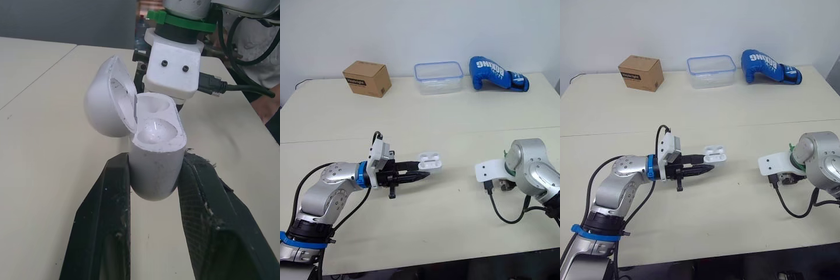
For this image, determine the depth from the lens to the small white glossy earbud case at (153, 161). 3.0 inches
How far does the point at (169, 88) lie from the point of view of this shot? 7.6 inches
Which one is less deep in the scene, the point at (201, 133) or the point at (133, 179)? the point at (133, 179)
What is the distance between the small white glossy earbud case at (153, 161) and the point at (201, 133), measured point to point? 10.4 inches
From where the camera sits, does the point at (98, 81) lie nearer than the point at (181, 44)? yes
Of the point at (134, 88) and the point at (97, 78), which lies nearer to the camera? the point at (97, 78)
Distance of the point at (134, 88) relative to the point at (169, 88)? 3.7 inches
